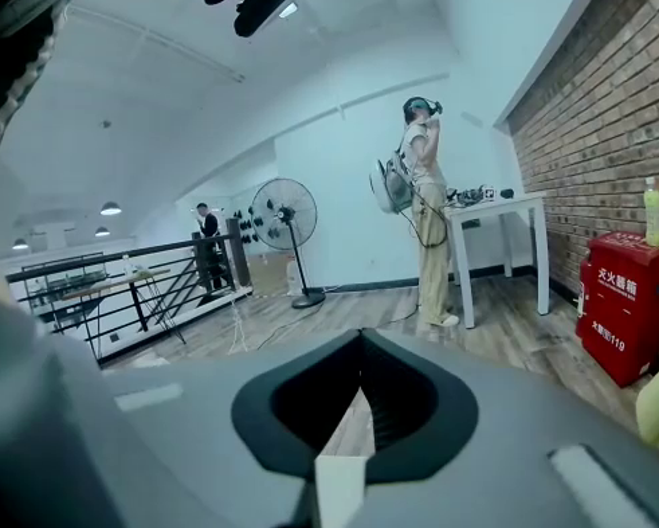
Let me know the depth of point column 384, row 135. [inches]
69.4 inches

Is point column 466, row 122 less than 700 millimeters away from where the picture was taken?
no

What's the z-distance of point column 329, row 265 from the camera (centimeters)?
245.5 centimeters

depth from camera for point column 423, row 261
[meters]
1.215 meters

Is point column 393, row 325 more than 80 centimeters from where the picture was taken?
yes

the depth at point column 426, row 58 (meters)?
1.284 meters

